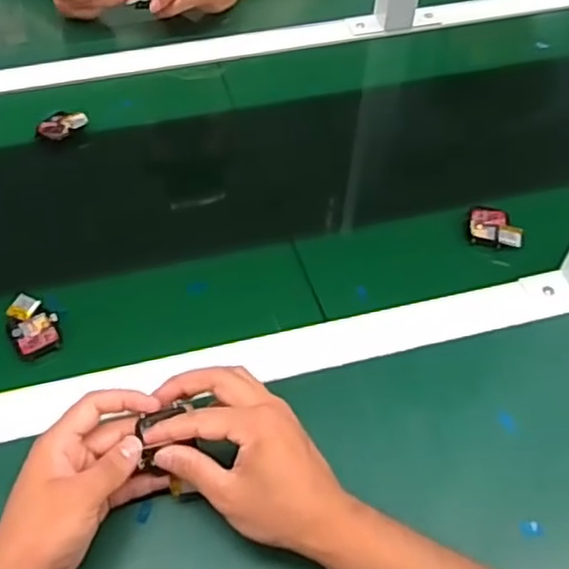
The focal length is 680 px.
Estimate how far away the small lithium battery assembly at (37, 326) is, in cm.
57.5
